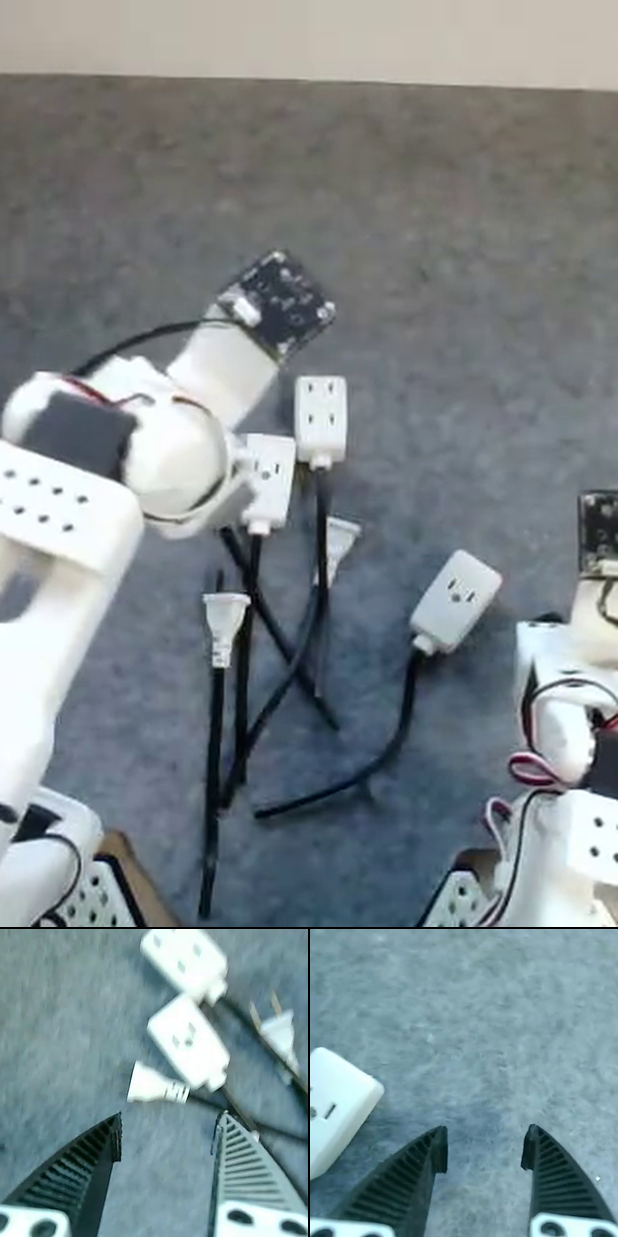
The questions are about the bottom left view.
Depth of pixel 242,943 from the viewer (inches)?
7.7
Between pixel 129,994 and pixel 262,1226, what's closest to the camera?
pixel 262,1226
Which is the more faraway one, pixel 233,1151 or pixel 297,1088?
pixel 297,1088
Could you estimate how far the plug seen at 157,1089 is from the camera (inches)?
7.7
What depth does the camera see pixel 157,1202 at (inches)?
8.1
